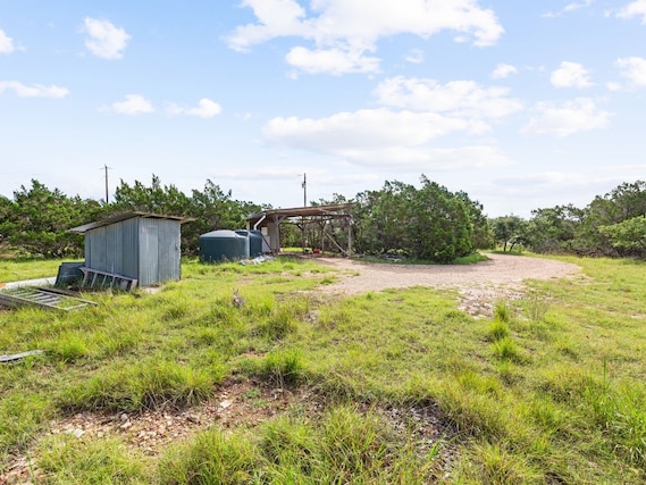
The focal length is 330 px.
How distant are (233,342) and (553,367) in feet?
12.1

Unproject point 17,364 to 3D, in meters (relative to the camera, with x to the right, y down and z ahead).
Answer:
(-3.48, 1.39, 3.84)

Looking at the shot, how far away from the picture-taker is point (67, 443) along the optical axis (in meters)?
2.51

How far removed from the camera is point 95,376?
3.50 metres

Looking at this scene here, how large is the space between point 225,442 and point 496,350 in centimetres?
310

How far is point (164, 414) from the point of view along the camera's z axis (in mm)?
3003

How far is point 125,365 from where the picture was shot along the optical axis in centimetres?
374

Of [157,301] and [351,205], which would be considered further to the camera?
[351,205]

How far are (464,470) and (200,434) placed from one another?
1856 mm

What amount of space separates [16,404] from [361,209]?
1657cm

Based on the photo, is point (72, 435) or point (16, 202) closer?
point (72, 435)

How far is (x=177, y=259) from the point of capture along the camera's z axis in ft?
30.0

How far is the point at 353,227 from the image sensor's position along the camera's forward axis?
708 inches

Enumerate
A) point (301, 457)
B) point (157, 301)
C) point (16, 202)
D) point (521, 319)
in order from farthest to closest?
1. point (16, 202)
2. point (157, 301)
3. point (521, 319)
4. point (301, 457)

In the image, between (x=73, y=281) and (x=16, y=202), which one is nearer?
(x=73, y=281)

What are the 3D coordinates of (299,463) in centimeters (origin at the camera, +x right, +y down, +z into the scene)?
(-15, 145, 219)

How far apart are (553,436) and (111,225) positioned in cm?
949

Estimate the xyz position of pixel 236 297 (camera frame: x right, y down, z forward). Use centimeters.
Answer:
(-149, 95, 580)

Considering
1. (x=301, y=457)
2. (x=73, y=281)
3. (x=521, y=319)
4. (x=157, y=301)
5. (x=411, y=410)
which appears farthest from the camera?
(x=73, y=281)

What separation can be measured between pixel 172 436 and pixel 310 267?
31.3 ft

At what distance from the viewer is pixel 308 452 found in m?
2.38

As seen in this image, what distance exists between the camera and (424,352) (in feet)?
13.0

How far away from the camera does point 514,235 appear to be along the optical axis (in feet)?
66.4
